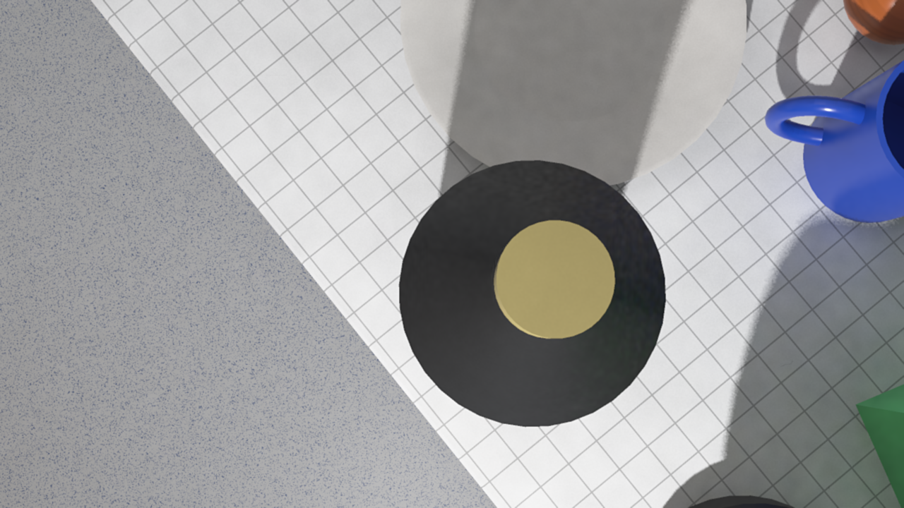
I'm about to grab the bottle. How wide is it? About 86 millimetres, judging by the image.
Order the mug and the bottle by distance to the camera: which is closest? The bottle is nearer the lens.
